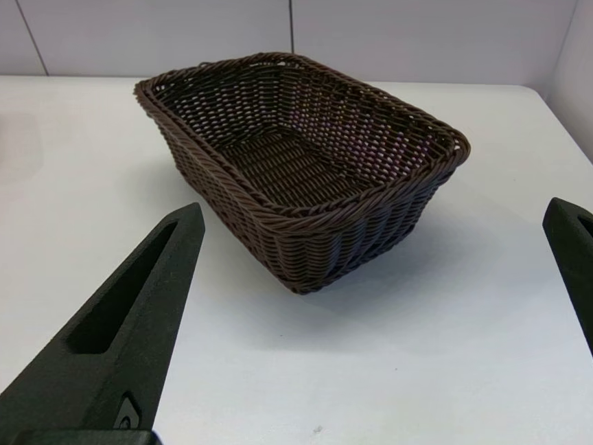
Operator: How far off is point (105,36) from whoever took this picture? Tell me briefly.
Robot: Point (105,36) sits about 68.4 cm away.
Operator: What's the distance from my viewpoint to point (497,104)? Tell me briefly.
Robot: Its depth is about 60.9 cm.
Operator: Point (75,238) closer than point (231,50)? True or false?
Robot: true
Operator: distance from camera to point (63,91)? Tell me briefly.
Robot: Close to 69.1 cm.
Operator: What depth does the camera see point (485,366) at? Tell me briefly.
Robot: It's 28.2 cm away.
